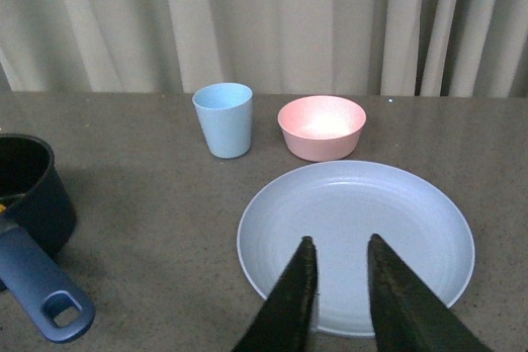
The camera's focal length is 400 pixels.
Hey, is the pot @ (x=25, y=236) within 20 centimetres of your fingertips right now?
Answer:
no
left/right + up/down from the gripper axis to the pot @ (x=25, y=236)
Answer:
left 23.1 centimetres, then down 14.3 centimetres
